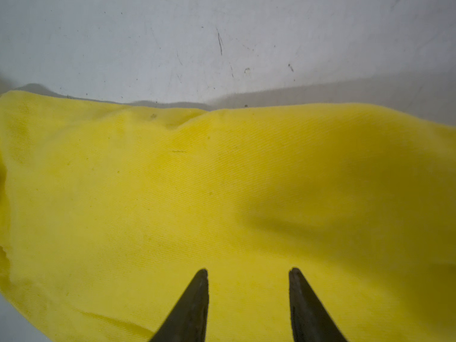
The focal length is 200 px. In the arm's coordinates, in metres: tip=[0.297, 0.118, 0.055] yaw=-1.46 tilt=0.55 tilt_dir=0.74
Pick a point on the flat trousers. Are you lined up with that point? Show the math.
Flat trousers: pixel (249, 187)
Spot straight below the gripper: (261, 251)
Offset right in the picture ≈ -0.007 m
Offset up in the picture ≈ 0.036 m
Picture right, in the arm's axes = (cos(yaw), sin(yaw)) = (cos(-1.46), sin(-1.46)) = (0.111, -0.994)
Picture up, in the arm's axes = (-sin(yaw), cos(yaw)) = (0.994, 0.111)
Move = offset right × picture right + offset up × picture up = -0.007 × (0.111, -0.994) + 0.036 × (0.994, 0.111) = (0.035, 0.011) m
Target = tip + move = (0.297, 0.118) + (0.035, 0.011) = (0.332, 0.129) m
Length of the move = √(0.035² + 0.011²) = 0.037 m
Lined up (within 0.02 m)? 0.037 ≥ 0.02, so no
